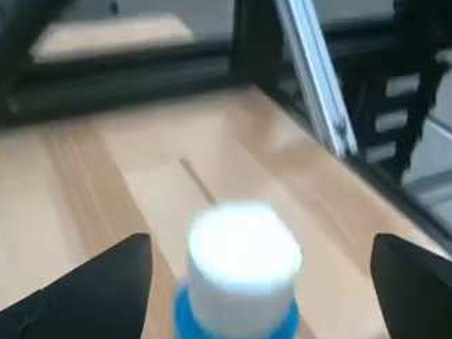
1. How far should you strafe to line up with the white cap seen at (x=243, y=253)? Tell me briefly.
Something like 0.3 inches to the left.
